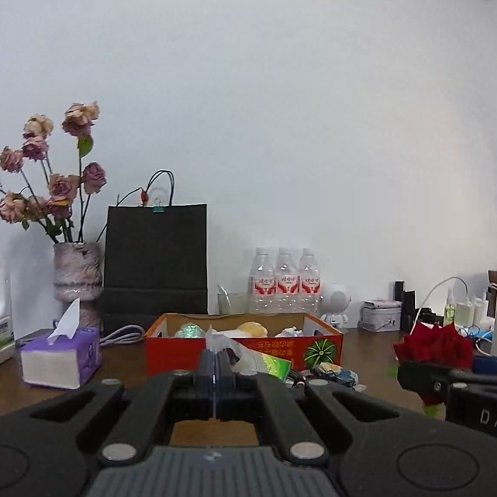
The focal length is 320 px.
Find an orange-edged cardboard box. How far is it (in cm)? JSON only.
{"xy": [322, 341], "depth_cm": 49.2}
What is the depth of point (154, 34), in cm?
80.7
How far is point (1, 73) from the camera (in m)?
0.796
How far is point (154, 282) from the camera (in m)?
0.739
